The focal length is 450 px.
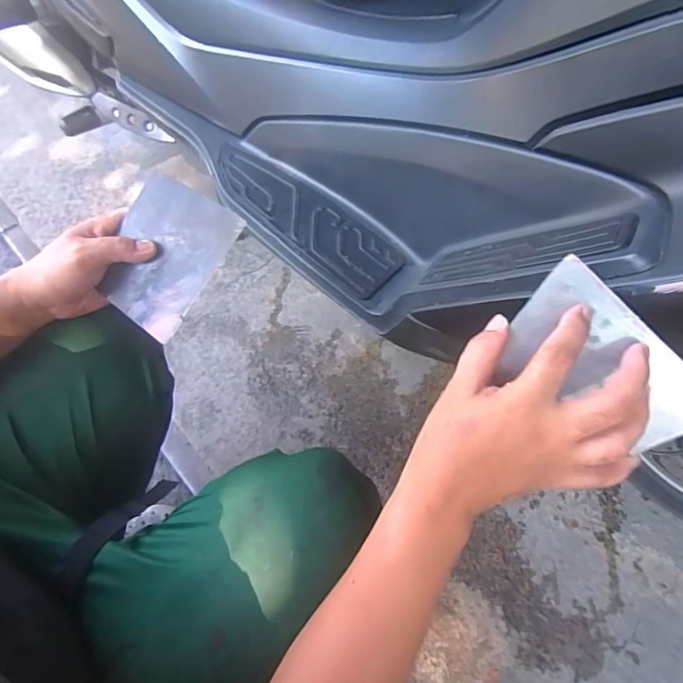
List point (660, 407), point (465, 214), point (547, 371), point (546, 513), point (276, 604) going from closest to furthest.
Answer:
point (547, 371)
point (660, 407)
point (276, 604)
point (465, 214)
point (546, 513)

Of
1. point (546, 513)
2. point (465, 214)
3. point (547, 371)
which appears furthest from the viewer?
point (546, 513)

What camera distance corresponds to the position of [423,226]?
60.0 cm

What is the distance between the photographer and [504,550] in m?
0.714

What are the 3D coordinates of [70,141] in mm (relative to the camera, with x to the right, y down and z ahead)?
(-759, -557, 1329)

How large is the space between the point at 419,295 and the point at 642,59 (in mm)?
267

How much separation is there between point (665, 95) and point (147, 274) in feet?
1.438

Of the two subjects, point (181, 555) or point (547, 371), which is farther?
point (181, 555)

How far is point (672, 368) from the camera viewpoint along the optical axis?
287 millimetres

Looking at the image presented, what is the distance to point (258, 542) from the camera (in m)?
0.367

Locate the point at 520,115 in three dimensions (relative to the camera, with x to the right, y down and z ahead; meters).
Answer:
(0.166, -0.207, 0.423)

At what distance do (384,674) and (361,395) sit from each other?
61.8cm

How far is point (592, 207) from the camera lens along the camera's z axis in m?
0.380

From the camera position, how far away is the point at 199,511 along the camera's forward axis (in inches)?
16.33

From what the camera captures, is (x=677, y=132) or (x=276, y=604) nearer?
(x=677, y=132)

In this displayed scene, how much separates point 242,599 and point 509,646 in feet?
1.638

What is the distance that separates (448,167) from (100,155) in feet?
3.914

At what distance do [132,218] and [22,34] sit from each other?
2.424ft

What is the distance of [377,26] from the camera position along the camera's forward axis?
1.785 ft

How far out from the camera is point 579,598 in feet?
2.201

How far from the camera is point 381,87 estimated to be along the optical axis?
0.555m

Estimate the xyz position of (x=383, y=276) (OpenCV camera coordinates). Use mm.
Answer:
(57, -86, 609)

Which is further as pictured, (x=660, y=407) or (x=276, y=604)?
(x=276, y=604)
